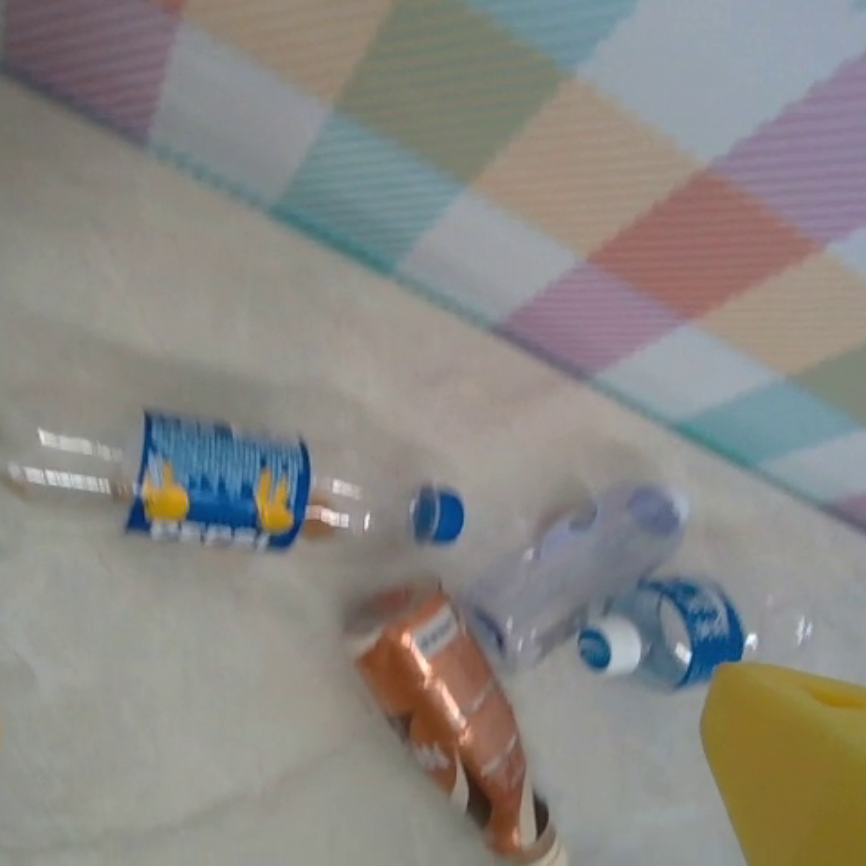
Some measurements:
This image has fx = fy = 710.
Picture this frame reflected across its vertical center line. On which side of the blue cap at (437, 506), right or left, does the white cap at (610, 644) land?

left

Turn the image a quarter turn anticlockwise: which of the white cap at (610, 644) or the blue cap at (437, 506) is then nearer the left-hand edge?

the blue cap

Sweeping the blue cap at (437, 506) farther from the white cap at (610, 644): fingers go on which side of the blue cap at (437, 506), right or left, in the camera view?

right

